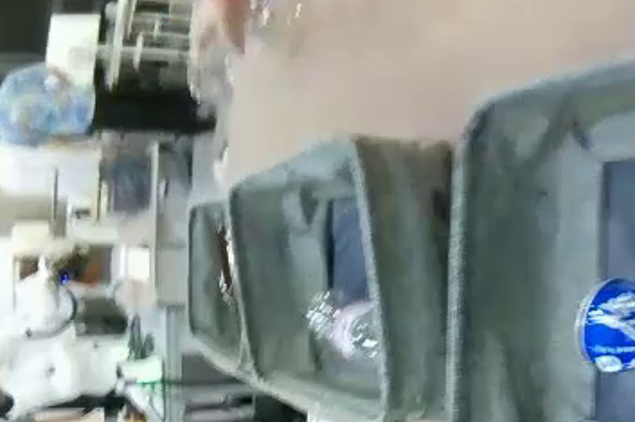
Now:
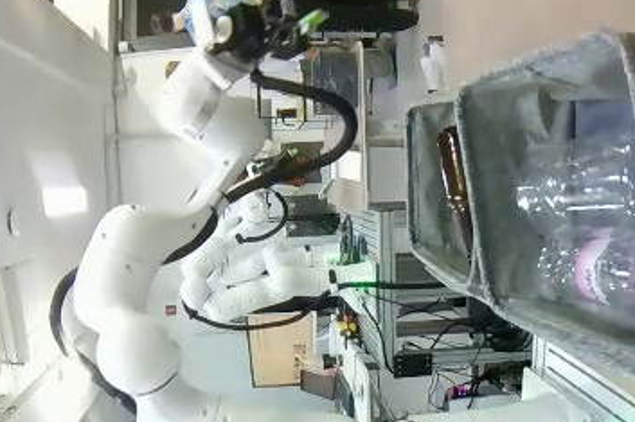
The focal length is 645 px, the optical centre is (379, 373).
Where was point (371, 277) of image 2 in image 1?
[157, 373]
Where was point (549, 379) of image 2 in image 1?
out of view
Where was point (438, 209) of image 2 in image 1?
[215, 299]
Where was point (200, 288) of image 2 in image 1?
out of view
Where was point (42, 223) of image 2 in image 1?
out of view
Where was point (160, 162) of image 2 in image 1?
out of view
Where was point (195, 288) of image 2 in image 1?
out of view
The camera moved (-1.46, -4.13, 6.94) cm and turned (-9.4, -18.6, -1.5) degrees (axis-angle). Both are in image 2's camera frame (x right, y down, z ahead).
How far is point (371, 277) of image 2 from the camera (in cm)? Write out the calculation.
Match in image 1: (157, 373)
Lens distortion: too large to triangulate
Depth ≈ 223.9 cm
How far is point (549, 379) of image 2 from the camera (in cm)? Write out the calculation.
Match in image 1: out of view, so can't triangulate
Depth ≈ 100.2 cm
